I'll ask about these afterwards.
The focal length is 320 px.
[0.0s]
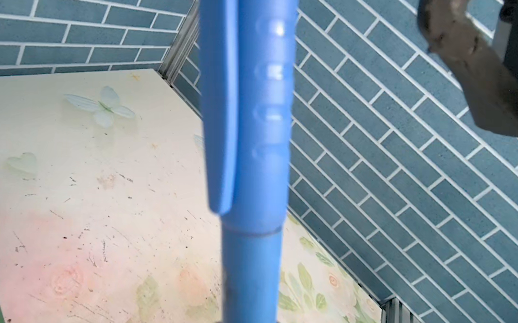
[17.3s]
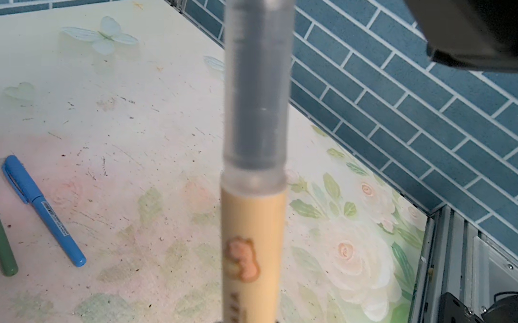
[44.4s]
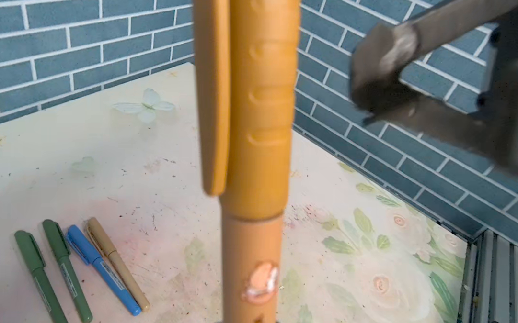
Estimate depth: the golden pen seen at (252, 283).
0.062m

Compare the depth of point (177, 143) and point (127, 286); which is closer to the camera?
point (127, 286)

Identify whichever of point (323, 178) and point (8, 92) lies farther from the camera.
point (323, 178)

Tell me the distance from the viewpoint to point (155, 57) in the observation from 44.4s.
0.713m

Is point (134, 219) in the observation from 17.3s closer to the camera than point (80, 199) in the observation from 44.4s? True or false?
true

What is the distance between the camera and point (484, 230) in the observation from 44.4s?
0.665m

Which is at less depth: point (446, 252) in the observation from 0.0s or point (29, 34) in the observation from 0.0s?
point (29, 34) in the observation from 0.0s

